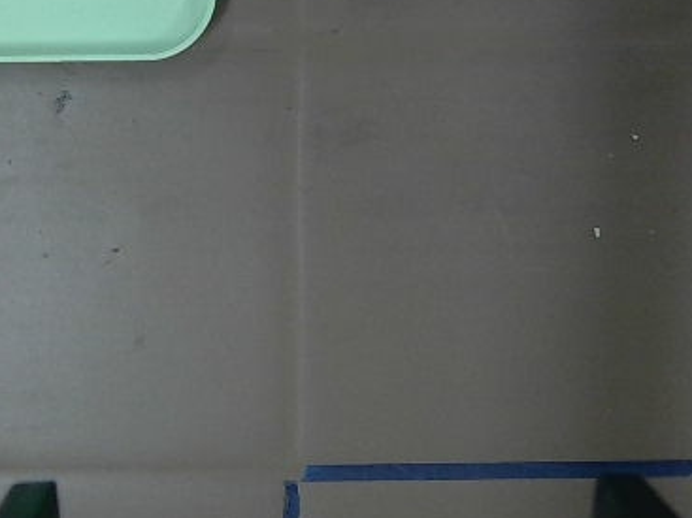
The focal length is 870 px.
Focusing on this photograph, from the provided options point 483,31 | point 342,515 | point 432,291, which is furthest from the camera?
point 342,515

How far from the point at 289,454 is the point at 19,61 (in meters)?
0.255

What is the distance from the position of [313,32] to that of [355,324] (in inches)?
6.14

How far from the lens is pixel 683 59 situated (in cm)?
45.0

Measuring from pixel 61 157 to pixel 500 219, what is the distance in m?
0.230

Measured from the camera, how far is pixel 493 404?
49.3 cm

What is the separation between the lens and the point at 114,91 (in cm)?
42.8

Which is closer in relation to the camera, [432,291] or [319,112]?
[319,112]

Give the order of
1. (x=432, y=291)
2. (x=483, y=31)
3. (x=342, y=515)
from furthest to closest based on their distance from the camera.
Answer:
(x=342, y=515) > (x=432, y=291) > (x=483, y=31)

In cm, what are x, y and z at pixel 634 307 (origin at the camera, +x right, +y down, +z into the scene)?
(15.3, 2.5, 48.5)

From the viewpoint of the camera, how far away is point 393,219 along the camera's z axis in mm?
460

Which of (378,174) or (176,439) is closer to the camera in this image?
(378,174)

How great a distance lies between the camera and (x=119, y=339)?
0.464 meters

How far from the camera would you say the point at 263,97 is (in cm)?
43.6

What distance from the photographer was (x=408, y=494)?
0.503 metres

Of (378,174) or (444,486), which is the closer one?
(378,174)

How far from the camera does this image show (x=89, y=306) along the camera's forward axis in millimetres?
458

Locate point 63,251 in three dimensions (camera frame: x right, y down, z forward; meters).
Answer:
(-0.148, -0.003, 0.448)

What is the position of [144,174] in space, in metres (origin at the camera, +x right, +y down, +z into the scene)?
(-0.104, -0.043, 0.441)

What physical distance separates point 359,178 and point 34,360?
0.200m

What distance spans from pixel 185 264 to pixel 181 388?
0.230 ft

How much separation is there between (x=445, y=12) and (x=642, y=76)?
0.106 metres

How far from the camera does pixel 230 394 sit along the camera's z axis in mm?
478
